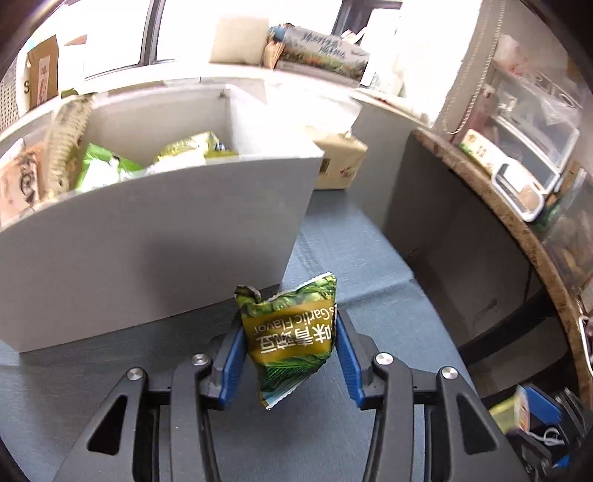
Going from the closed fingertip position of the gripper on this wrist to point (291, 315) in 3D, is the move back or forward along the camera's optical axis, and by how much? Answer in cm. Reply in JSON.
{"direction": "back", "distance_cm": 2.4}

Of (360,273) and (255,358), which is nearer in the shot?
(255,358)

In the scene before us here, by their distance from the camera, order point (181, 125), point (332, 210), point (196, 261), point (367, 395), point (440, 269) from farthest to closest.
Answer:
point (440, 269) > point (332, 210) > point (181, 125) > point (196, 261) > point (367, 395)

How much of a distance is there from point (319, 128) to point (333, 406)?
12.08 inches

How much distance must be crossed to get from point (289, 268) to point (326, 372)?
98 mm

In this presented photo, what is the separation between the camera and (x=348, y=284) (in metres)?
0.216

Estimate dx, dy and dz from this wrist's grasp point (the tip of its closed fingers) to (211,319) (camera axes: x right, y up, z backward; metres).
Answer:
(-0.062, -0.013, -0.032)

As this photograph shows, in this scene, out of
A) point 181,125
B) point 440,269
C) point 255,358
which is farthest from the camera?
point 440,269

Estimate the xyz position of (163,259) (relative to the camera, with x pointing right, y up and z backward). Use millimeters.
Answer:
(-69, -1, -108)

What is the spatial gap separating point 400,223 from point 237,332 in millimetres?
814

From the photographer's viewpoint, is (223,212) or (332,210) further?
(332,210)

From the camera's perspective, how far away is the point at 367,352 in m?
0.083

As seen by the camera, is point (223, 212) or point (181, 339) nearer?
point (223, 212)

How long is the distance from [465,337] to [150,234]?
1.301 meters

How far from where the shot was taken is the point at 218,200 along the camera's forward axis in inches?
3.92

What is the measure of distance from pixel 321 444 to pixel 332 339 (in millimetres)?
92

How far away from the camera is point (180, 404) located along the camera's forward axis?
0.053 meters

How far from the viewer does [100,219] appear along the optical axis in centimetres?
7.0

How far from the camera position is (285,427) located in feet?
0.408

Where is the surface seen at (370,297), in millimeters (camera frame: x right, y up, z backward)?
(77, -40, -212)

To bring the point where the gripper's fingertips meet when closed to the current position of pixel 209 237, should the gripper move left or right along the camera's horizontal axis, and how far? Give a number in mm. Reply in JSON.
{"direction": "left", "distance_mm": 44}

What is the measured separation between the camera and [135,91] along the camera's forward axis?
0.193 m

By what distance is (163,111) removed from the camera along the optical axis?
19.0 centimetres

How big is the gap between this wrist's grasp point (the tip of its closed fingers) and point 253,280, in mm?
53

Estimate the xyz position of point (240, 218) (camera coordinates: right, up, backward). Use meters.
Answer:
(-0.027, 0.020, -0.116)

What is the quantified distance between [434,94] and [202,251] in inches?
26.20

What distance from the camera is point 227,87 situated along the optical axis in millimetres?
209
